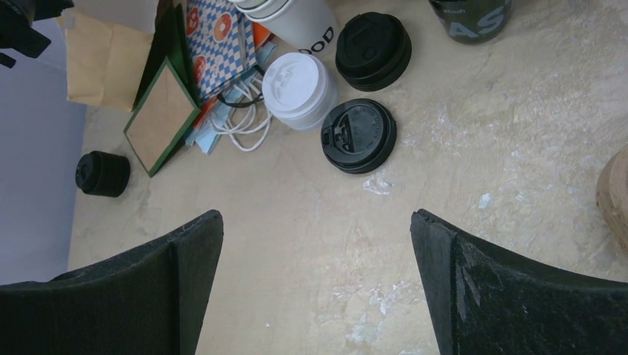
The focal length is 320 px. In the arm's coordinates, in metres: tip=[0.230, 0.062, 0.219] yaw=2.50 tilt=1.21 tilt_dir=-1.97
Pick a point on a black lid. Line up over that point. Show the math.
Black lid: pixel (358, 132)
Spot straight below the gripper: (432, 240)
Gap right in the picture ≈ -0.067 m
Gap up in the picture ≈ 0.123 m
Picture right, in the arm's axes = (cos(yaw), sin(yaw)) = (cos(2.50), sin(2.50)) = (-0.801, 0.598)
Picture up, in the arm's axes = (-sin(yaw), cos(yaw)) = (-0.598, -0.801)
Move = gap right * picture right + gap up * picture up = -0.067 * (-0.801, 0.598) + 0.123 * (-0.598, -0.801) = (-0.020, -0.139) m
Target = tip + move = (0.230, 0.062) + (-0.020, -0.139) = (0.210, -0.077) m
Length of the move = sqrt((-0.020)^2 + (-0.139)^2) = 0.140 m
Lined up already (within 0.02 m)? 0.140 >= 0.02, so no
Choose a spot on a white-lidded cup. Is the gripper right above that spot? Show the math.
White-lidded cup: pixel (299, 85)
Spot straight below the gripper: (432, 240)
Gap right in the picture ≈ -0.130 m
Gap up in the picture ≈ 0.189 m
Picture right, in the arm's axes = (cos(yaw), sin(yaw)) = (cos(2.50), sin(2.50)) = (-0.801, 0.598)
Picture up, in the arm's axes = (-sin(yaw), cos(yaw)) = (-0.598, -0.801)
Move = gap right * picture right + gap up * picture up = -0.130 * (-0.801, 0.598) + 0.189 * (-0.598, -0.801) = (-0.009, -0.229) m
Target = tip + move = (0.230, 0.062) + (-0.009, -0.229) = (0.221, -0.167) m
Length of the move = sqrt((-0.009)^2 + (-0.229)^2) = 0.229 m
Lined up (within 0.02 m)? 0.229 >= 0.02, so no
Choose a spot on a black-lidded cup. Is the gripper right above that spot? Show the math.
Black-lidded cup: pixel (474, 18)
Spot straight below the gripper: (432, 240)
Gap right in the picture ≈ 0.068 m
Gap up in the picture ≈ 0.192 m
Picture right, in the arm's axes = (cos(yaw), sin(yaw)) = (cos(2.50), sin(2.50)) = (-0.801, 0.598)
Picture up, in the arm's axes = (-sin(yaw), cos(yaw)) = (-0.598, -0.801)
Move = gap right * picture right + gap up * picture up = 0.068 * (-0.801, 0.598) + 0.192 * (-0.598, -0.801) = (-0.169, -0.113) m
Target = tip + move = (0.230, 0.062) + (-0.169, -0.113) = (0.061, -0.051) m
Length of the move = sqrt((-0.169)^2 + (-0.113)^2) = 0.203 m
Lined up (within 0.02 m)? 0.203 >= 0.02, so no
